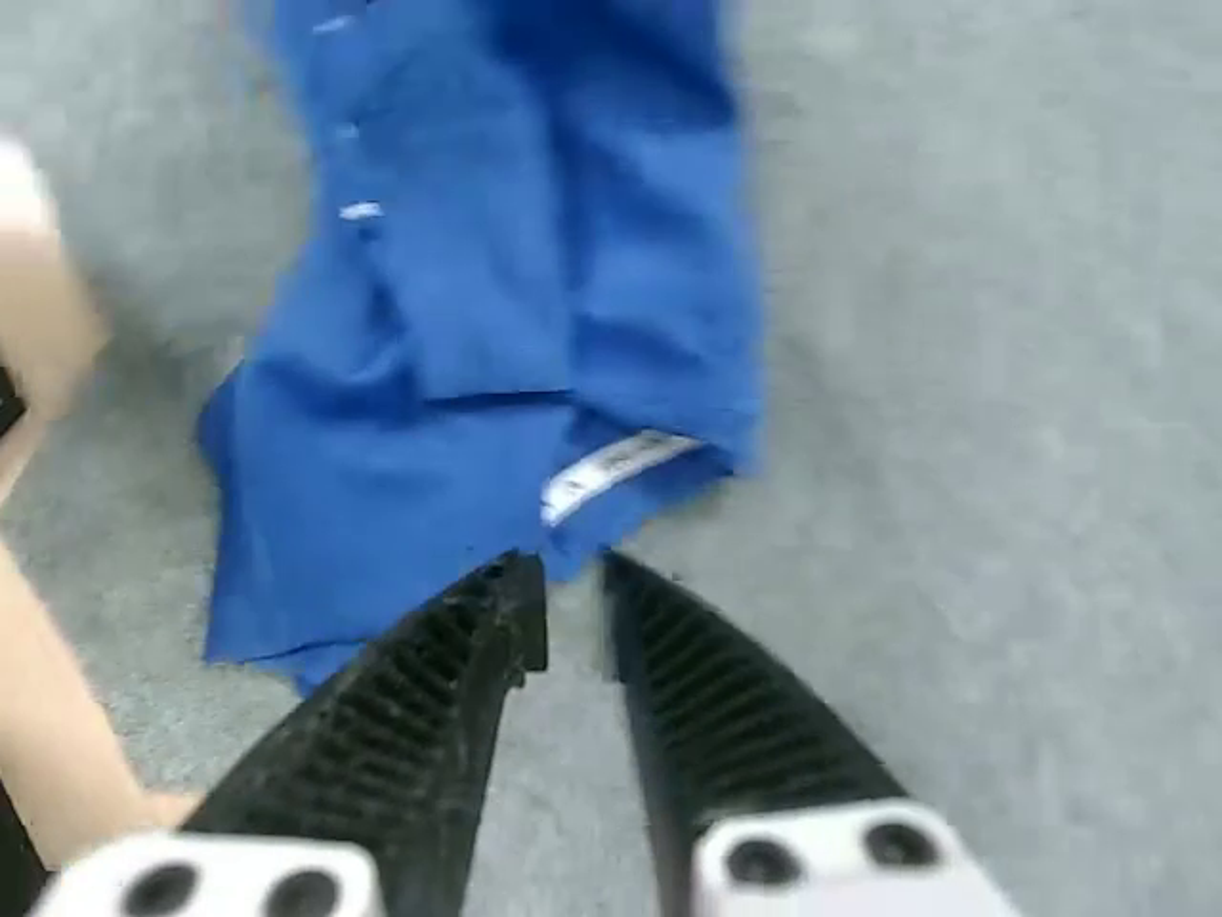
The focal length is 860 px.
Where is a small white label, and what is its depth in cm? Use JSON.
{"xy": [621, 469], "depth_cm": 28.8}
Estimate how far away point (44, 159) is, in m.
0.255
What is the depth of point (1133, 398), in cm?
31.5
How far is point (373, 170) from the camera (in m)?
0.270
